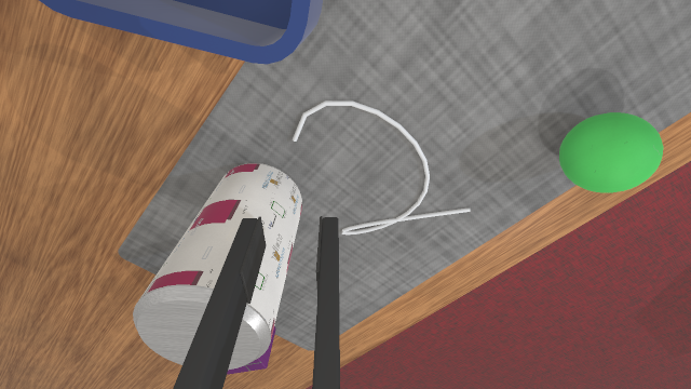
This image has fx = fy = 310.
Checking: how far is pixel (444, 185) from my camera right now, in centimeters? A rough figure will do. Around 24 centimeters.
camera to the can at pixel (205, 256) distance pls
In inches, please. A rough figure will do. 6 inches or so.
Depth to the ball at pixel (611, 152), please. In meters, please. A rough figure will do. That's 0.18 meters.
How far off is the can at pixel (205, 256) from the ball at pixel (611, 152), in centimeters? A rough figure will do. It's about 23 centimeters.
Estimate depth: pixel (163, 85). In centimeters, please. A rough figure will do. Pixel (163, 85) sits about 21 centimeters away.
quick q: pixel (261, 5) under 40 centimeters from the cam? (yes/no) yes
